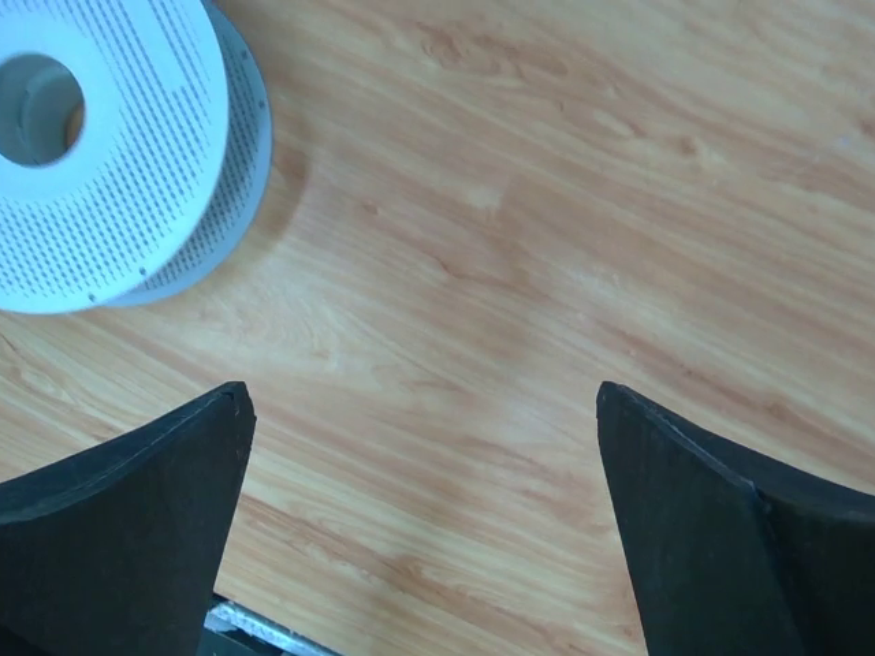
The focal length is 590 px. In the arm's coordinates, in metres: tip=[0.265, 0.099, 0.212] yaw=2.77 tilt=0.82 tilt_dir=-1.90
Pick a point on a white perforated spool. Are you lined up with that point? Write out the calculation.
White perforated spool: at (111, 178)
Going straight down, the gripper lands at: (434, 334)
Gap right in the picture ≈ -0.154 m
Gap up in the picture ≈ 0.082 m
Picture right, in the arm's axes = (cos(yaw), sin(yaw)) = (cos(2.77), sin(2.77)) = (-0.932, 0.363)
Picture up, in the arm's axes = (-sin(yaw), cos(yaw)) = (-0.363, -0.932)
Move = gap right × picture right + gap up × picture up = -0.154 × (-0.932, 0.363) + 0.082 × (-0.363, -0.932) = (0.114, -0.132) m
Target = tip + move = (0.265, 0.099) + (0.114, -0.132) = (0.379, -0.033) m
Length of the move = √(0.114² + (-0.132)²) = 0.174 m
Lined up (within 0.02 m)? 0.174 ≥ 0.02, so no
